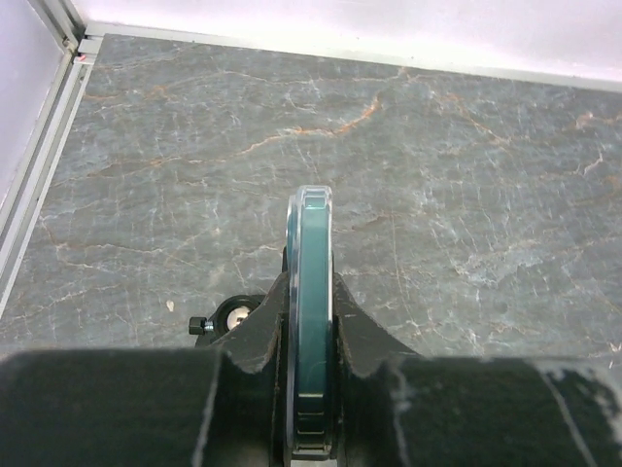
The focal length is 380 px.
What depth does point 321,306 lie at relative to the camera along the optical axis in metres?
0.096

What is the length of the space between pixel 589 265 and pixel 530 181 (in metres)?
0.109

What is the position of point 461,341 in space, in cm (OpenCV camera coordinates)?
(13.9, 10.3, 36.5)

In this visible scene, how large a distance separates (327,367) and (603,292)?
42.3 centimetres

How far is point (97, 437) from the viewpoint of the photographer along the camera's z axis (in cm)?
3.1

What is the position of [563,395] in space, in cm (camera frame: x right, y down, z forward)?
(2.1, 1.4, 3.2)

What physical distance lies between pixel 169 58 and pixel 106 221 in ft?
0.716

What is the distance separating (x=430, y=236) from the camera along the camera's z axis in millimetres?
402

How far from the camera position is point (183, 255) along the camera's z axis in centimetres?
37.5

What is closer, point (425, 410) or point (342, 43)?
point (425, 410)

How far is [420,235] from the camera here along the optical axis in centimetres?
40.1

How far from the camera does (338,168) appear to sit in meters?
0.423

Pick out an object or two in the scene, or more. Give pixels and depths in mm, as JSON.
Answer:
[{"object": "phone", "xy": [311, 244], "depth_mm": 102}]

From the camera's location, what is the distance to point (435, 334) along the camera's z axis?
36.6 centimetres

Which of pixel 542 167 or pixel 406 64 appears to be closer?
pixel 542 167

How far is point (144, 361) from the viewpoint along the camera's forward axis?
36mm

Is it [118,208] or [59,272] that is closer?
[59,272]

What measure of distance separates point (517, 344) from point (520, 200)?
0.160 metres
